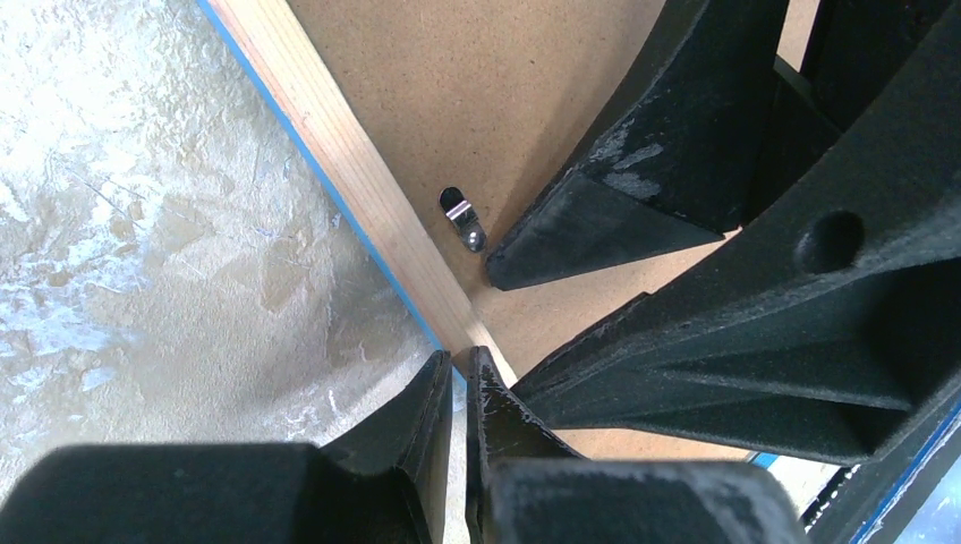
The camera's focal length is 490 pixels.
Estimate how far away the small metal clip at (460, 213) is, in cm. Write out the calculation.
Actual size ≈ 2.2 cm
Edge pixels: (445, 188), (482, 250)
Size in the image = sqrt((482 - 445)^2 + (250 - 188)^2) = 72 px
Distance = focal length * actual size / size in the image = 490 * 2.2 / 72 = 15.0 cm
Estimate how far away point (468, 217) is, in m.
0.144
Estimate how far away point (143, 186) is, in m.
0.119
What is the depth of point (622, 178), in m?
0.128
